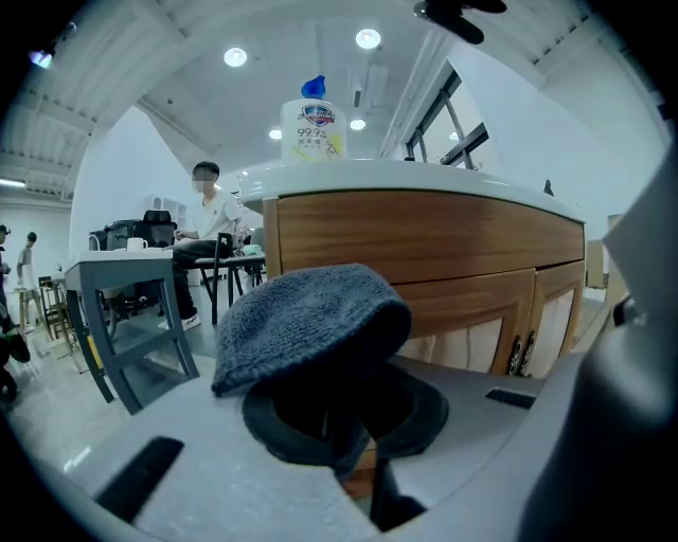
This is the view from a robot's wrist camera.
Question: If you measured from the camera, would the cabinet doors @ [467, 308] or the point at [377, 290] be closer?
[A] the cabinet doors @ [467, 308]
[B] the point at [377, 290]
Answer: [B]

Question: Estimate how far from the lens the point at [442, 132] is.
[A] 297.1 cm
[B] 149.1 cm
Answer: [A]

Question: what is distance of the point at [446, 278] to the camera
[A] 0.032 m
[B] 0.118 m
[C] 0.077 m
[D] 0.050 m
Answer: [B]

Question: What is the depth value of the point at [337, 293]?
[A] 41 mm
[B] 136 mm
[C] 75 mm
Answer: [C]

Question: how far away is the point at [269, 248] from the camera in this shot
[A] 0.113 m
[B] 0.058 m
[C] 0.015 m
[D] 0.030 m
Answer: [A]

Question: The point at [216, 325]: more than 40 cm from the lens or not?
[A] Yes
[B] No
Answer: [A]

